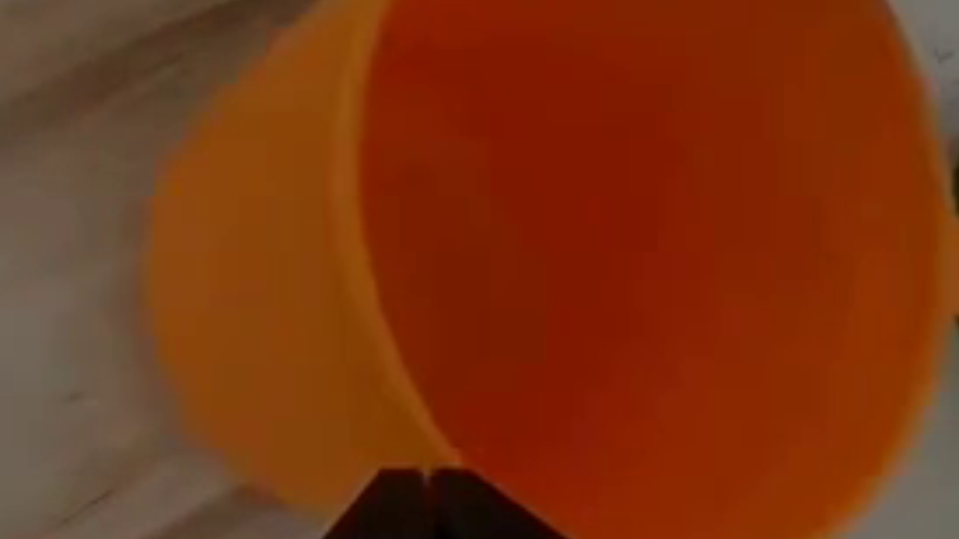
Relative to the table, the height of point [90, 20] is 0.000m.
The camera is 0.194m above the table.
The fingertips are 0.096m off the table.
